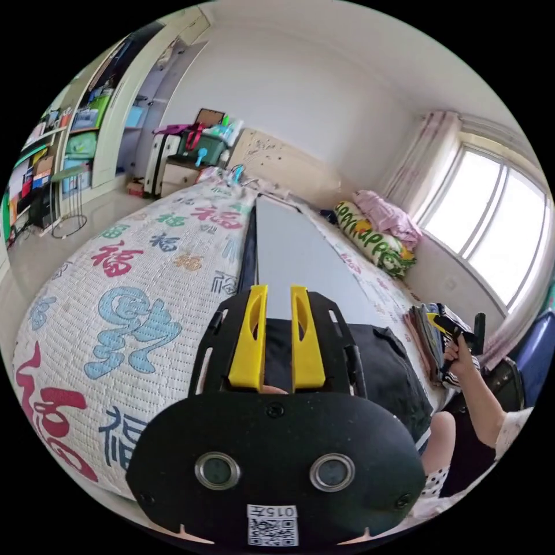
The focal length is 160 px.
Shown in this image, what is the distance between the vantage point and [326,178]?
2348 millimetres

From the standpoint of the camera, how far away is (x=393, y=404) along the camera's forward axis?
0.32 m

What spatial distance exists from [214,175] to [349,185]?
7.354 feet

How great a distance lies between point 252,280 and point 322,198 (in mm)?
2636

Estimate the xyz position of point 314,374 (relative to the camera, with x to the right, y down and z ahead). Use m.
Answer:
(0.015, 0.040, 0.064)

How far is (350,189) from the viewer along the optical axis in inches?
97.91

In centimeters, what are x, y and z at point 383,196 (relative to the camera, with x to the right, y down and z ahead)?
(181.5, -151.5, 224.9)

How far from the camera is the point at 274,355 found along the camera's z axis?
0.33 m

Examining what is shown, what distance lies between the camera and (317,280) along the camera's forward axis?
2.229 feet

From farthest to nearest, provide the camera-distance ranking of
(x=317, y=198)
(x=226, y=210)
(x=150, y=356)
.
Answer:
(x=317, y=198) → (x=226, y=210) → (x=150, y=356)

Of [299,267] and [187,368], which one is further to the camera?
[299,267]

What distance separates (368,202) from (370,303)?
70.16 inches

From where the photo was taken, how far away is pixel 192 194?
0.92 meters

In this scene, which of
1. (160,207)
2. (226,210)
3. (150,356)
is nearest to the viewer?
(150,356)

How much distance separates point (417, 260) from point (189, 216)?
2499 mm

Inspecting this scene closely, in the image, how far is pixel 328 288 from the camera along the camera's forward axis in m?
0.67

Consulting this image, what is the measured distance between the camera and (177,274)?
1.327ft

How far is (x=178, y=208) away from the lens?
685 mm

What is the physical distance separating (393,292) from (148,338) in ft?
5.24

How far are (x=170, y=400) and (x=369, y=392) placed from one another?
0.46 metres

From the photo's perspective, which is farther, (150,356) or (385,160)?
(385,160)

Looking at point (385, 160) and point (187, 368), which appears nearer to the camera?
point (187, 368)

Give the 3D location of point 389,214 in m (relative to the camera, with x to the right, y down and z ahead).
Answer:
(1.301, -0.818, 1.563)
